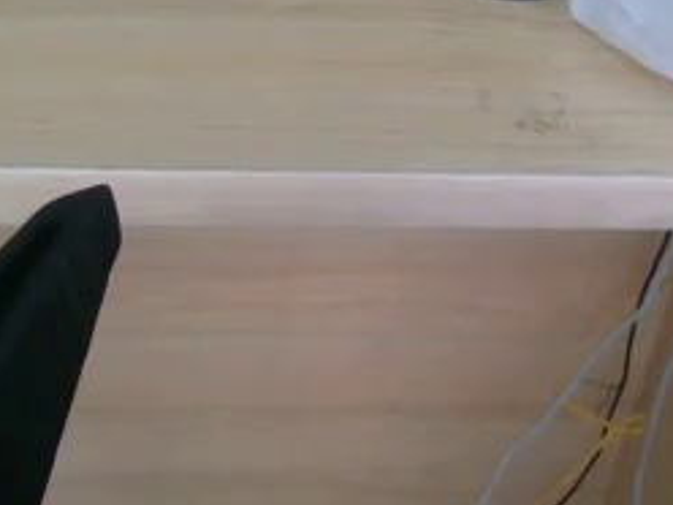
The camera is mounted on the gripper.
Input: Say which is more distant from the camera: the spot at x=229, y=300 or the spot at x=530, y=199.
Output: The spot at x=229, y=300, I'd say.
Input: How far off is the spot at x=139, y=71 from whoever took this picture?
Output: Somewhere near 301 mm.
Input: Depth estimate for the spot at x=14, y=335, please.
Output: That's 99 mm.
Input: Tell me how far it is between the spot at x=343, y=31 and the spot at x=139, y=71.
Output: It's about 78 mm.
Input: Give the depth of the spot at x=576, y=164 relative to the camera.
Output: Roughly 260 mm.
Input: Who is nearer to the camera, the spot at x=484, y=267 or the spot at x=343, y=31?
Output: The nearer one is the spot at x=343, y=31.
